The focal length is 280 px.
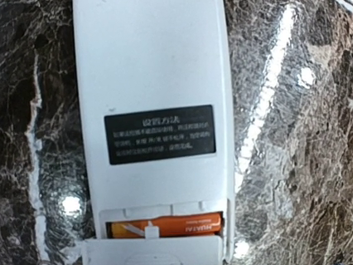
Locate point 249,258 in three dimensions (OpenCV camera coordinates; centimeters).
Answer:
(3.6, 6.1, 12.7)

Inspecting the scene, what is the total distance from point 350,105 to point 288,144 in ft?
0.136

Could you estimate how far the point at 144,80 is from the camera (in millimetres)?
92

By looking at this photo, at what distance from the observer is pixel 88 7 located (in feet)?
0.285

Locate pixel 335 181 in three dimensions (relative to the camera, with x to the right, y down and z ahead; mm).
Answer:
(81, 24, 128)

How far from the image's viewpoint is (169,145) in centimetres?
9.6

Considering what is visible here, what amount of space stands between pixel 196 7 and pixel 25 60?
0.231ft

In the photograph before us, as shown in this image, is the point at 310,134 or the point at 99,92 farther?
the point at 310,134

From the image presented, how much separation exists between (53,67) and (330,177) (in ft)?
0.450

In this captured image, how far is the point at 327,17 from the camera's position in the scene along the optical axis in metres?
0.117

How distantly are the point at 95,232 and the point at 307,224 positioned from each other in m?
0.103

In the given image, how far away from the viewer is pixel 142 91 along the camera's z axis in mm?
92

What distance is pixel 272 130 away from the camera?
12.0cm

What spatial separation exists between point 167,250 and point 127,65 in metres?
0.063

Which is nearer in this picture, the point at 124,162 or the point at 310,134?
the point at 124,162

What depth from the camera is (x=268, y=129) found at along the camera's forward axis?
119 millimetres

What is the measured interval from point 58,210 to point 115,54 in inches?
2.77

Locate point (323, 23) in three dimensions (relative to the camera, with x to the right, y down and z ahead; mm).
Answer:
(71, -51, 117)

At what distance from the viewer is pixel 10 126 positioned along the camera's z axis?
105 mm

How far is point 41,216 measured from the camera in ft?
0.365
